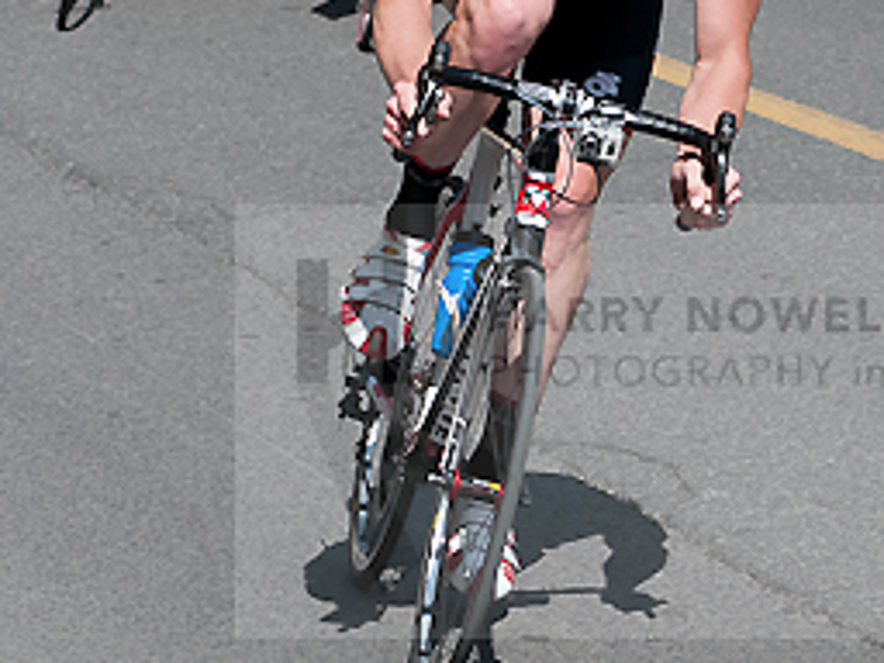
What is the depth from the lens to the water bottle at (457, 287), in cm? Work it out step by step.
Opposite edges: (479, 234), (432, 351)
True span parallel to the image plane ≈ 24.8 cm
Span in pixels = √((479 - 432)² + (351 - 234)²) = 126 px
Focal length ≈ 4530 px
Depth = focal length × true span / span in pixels = 4530 × 24.8 / 126 = 891.6 cm
